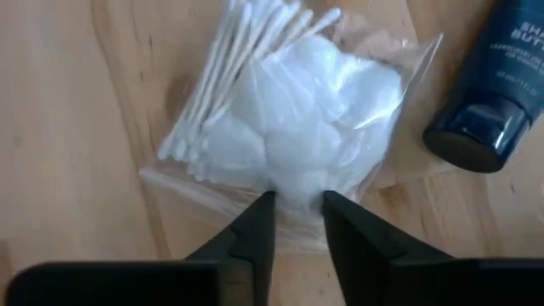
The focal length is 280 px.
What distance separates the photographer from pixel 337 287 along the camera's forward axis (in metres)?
0.120

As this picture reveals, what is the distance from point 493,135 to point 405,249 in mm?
64

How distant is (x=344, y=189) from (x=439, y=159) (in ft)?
0.152

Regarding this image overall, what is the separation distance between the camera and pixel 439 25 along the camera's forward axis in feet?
0.400

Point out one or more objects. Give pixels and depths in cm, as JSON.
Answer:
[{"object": "dark blue tube", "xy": [488, 101], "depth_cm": 9.9}]

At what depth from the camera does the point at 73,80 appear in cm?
13.1

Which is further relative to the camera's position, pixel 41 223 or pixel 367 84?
pixel 41 223

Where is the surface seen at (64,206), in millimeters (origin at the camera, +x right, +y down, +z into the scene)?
(-101, 25, 129)

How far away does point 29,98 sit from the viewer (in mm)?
132

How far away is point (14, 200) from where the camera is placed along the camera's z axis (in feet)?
0.427

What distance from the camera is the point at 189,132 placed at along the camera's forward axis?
0.112 m

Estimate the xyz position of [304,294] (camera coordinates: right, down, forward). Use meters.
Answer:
(0.012, 0.062, 0.120)

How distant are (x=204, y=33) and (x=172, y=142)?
5.4 centimetres

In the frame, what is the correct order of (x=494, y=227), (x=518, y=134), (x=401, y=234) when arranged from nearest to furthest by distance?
(x=401, y=234) → (x=518, y=134) → (x=494, y=227)

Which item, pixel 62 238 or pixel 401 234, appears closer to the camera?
pixel 401 234

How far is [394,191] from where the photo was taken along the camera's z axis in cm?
12.0

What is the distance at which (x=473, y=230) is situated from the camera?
0.117m

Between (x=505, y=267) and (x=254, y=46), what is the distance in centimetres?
10.1
